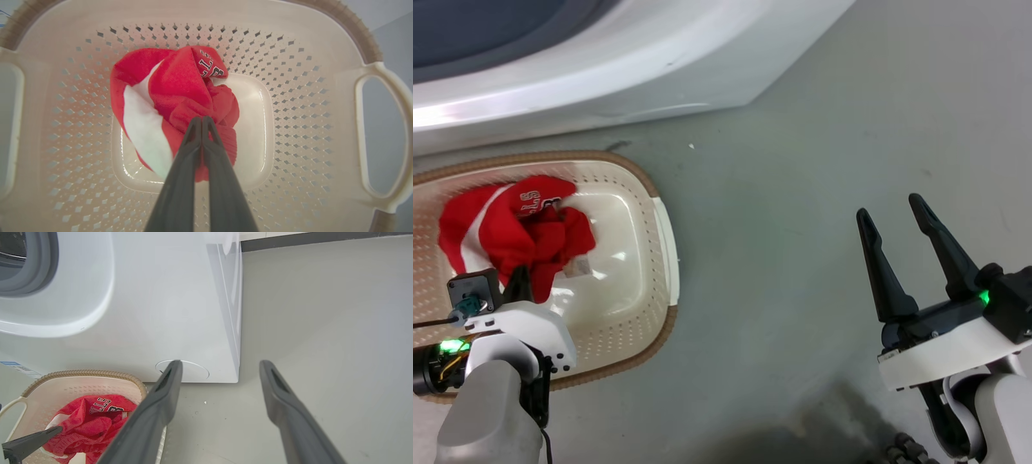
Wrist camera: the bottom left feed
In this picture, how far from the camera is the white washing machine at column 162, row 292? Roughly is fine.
Seen from the camera, the white washing machine at column 162, row 292 lies at a depth of 24 cm.
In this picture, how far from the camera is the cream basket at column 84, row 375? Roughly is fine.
Seen from the camera, the cream basket at column 84, row 375 lies at a depth of 41 cm.
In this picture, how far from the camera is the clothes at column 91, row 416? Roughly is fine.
Seen from the camera, the clothes at column 91, row 416 lies at a depth of 39 cm.
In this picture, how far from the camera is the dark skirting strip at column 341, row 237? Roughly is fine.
Seen from the camera, the dark skirting strip at column 341, row 237 lies at a depth of 69 cm.
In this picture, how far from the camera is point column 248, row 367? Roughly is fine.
Seen from the camera, point column 248, row 367 lies at a depth of 49 cm.
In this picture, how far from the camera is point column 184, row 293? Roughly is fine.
Seen from the camera, point column 184, row 293 lies at a depth of 24 cm.
